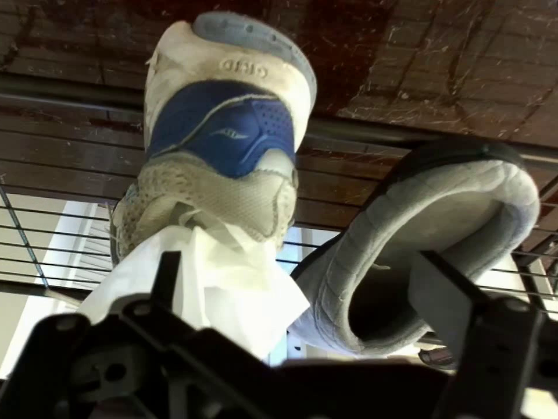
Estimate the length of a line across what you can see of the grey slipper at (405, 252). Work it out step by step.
Physical span: about 20.3 cm
Endpoints: (309, 343), (514, 151)
Span in pixels = sqrt((514 - 309)^2 + (343 - 151)^2) = 281 px
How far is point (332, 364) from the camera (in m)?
0.10
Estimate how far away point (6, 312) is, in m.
1.09
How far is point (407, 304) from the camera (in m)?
0.31
